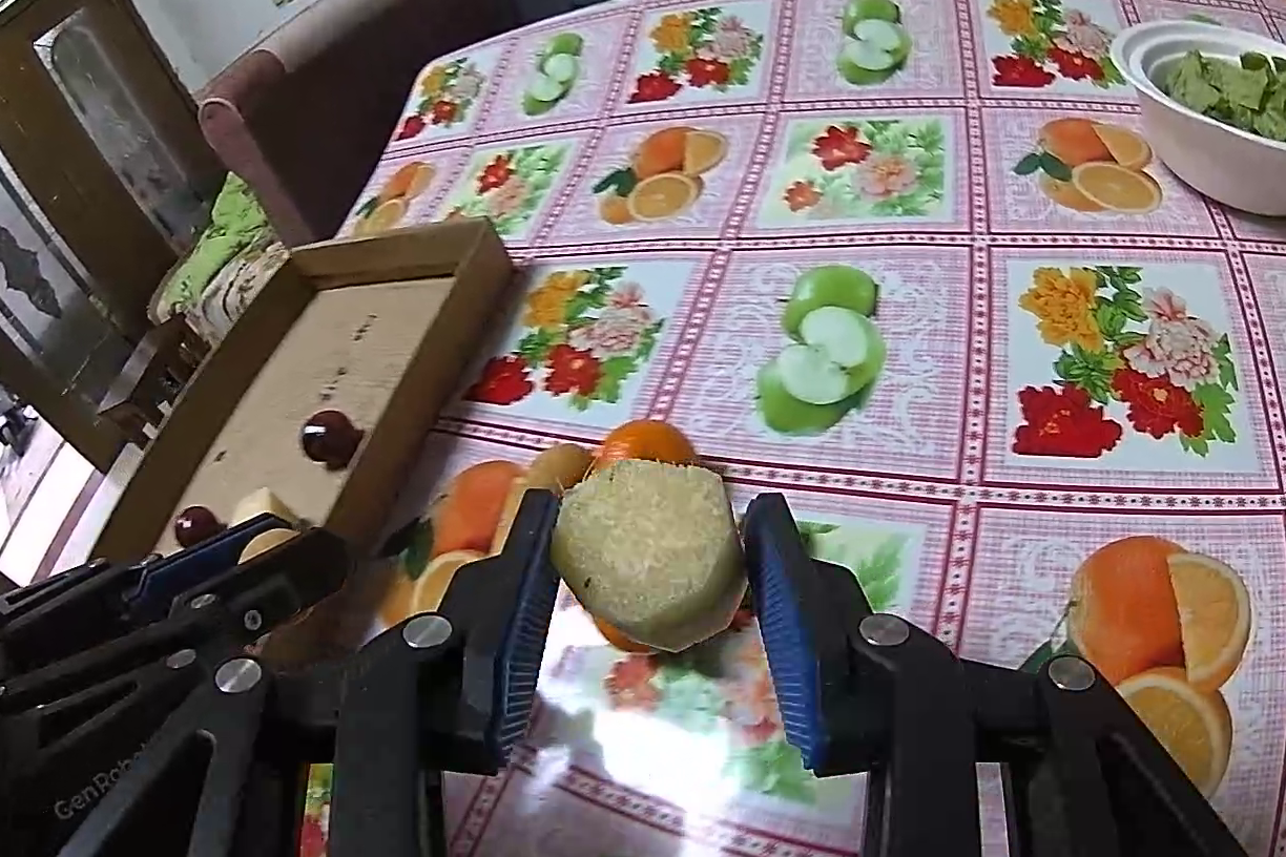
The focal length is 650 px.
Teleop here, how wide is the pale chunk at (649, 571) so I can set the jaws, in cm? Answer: approx. 3.1 centimeters
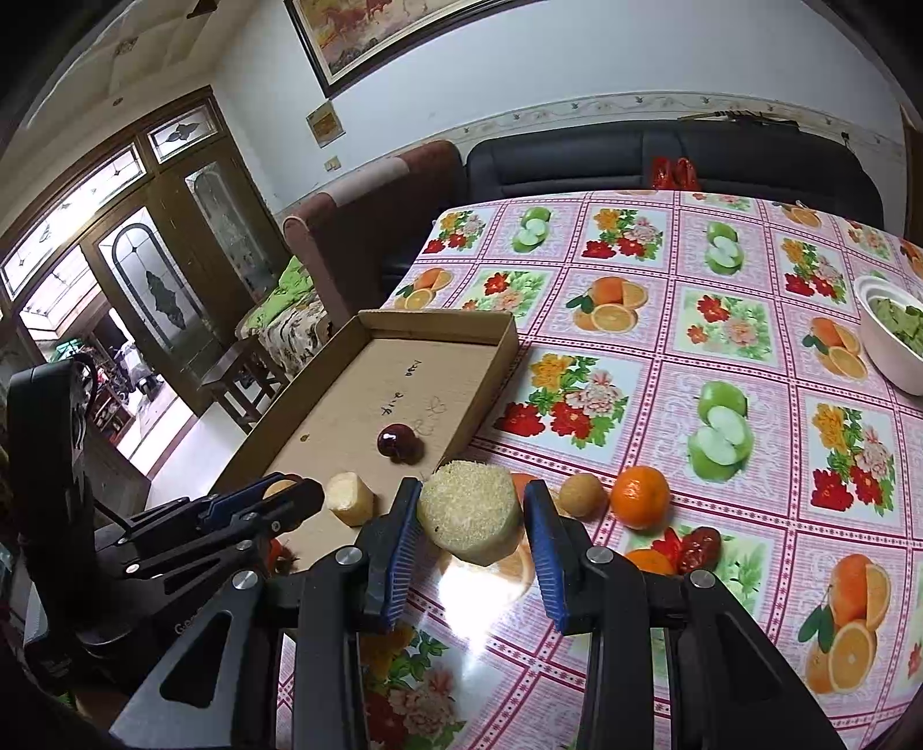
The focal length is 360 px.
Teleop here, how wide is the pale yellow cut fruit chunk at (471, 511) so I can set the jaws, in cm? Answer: approx. 3.4 centimeters
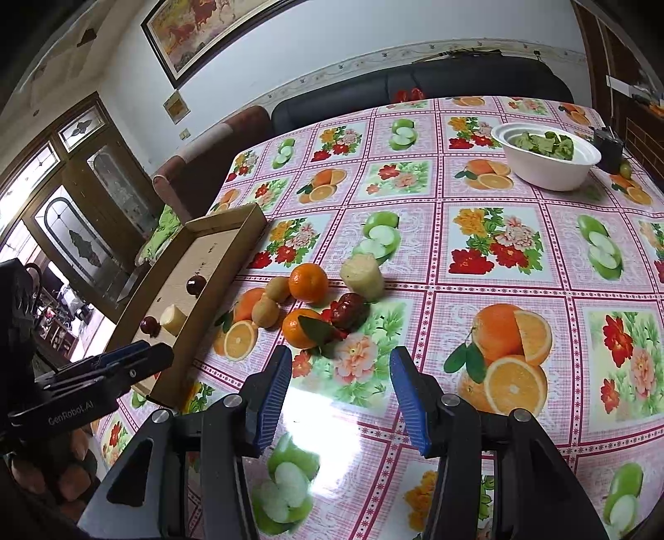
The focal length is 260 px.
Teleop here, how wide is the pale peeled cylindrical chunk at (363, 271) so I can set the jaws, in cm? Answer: approx. 3.0 centimeters
